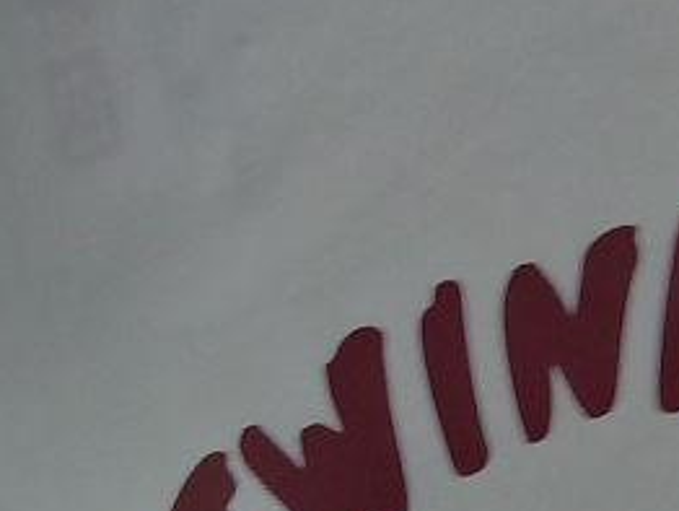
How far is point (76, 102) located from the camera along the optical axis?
1.086 feet

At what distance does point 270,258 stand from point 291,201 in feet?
0.050

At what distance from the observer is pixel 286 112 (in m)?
0.308

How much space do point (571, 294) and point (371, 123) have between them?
0.066 meters

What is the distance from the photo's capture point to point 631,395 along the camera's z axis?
10.57 inches

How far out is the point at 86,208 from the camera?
327 millimetres

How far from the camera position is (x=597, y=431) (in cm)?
27.1

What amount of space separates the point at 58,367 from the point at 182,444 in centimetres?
4.2

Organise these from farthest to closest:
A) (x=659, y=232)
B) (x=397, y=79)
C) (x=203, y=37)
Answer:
(x=203, y=37)
(x=397, y=79)
(x=659, y=232)

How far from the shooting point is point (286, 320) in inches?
11.91

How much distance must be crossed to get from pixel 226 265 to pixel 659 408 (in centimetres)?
11.5

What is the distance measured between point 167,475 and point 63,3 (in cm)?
12.9

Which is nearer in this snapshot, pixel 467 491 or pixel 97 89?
pixel 467 491

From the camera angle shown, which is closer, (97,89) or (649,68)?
(649,68)

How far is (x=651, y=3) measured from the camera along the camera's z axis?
277 millimetres

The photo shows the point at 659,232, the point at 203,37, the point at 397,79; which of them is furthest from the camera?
the point at 203,37

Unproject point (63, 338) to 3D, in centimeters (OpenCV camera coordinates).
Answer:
(-7.3, 2.2, 32.6)

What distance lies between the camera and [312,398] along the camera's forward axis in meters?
0.298

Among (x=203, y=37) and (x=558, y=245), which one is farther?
(x=203, y=37)

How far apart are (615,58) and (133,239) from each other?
13.1cm

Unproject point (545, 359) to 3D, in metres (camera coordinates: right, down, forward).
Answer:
(0.048, 0.024, 0.277)

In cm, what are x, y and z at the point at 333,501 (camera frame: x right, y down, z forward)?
(-0.2, 6.1, 29.3)

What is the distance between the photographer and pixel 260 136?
31.0 cm
